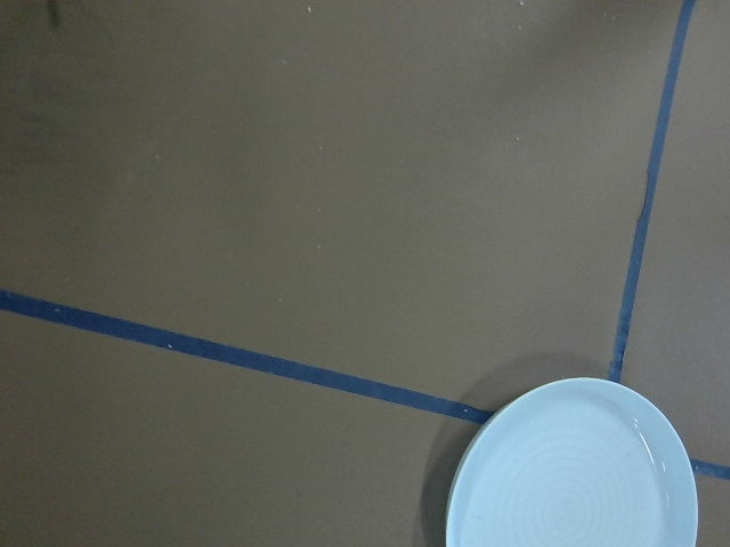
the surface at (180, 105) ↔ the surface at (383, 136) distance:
121 millimeters.
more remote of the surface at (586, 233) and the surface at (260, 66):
The surface at (586, 233).
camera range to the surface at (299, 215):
316 millimeters.
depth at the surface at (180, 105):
301 millimeters.
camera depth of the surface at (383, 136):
332 millimeters.
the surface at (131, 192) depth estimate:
293 millimeters.
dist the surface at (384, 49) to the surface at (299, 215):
120 millimeters.
